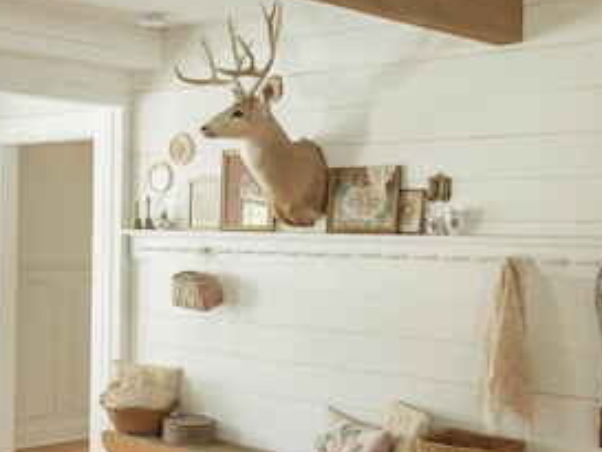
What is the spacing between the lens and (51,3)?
4.99 meters

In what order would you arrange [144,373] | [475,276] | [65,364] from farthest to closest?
[65,364], [144,373], [475,276]

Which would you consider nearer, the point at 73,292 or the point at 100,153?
the point at 100,153

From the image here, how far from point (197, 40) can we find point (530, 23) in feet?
5.87

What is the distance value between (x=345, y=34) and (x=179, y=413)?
2013 millimetres

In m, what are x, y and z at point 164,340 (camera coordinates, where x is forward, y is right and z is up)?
(5.60, -0.70, -0.59)

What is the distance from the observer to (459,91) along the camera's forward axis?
15.1 ft

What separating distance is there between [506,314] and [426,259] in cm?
47

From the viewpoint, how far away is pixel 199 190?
5.48 meters

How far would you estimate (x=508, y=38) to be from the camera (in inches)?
171

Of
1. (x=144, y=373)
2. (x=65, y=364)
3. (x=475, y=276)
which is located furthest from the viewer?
(x=65, y=364)

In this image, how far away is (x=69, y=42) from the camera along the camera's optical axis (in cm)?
514

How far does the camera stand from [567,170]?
14.1ft

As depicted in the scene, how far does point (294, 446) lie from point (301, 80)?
1681 mm

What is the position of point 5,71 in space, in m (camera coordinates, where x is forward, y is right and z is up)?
(5.15, -1.41, 0.74)

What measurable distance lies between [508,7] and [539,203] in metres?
0.76

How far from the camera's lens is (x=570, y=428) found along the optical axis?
14.0 feet

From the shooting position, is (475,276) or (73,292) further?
(73,292)

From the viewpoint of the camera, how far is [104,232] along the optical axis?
586 cm

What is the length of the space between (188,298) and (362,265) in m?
0.97

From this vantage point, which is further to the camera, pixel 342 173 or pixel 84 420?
pixel 84 420

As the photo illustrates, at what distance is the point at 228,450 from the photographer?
506cm

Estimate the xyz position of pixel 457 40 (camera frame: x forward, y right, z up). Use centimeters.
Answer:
(459, 63, 75)
